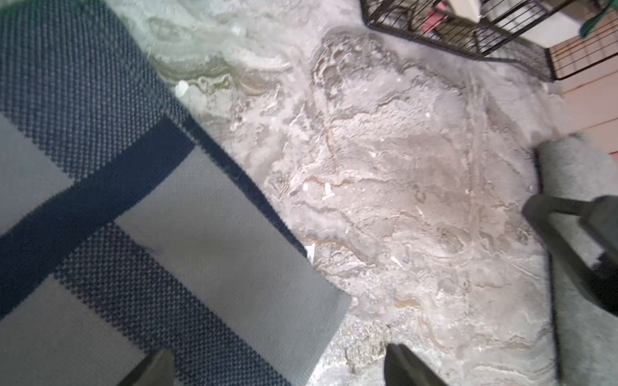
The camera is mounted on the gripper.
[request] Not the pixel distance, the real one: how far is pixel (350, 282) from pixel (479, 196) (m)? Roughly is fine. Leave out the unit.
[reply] 0.19
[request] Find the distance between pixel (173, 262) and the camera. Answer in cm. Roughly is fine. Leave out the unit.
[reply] 14
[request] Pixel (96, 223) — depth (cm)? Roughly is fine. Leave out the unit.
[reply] 12
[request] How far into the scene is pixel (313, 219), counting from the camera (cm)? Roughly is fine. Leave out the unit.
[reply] 19
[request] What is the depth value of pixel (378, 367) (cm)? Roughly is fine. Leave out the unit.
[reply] 19
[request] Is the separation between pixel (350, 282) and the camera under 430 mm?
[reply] yes
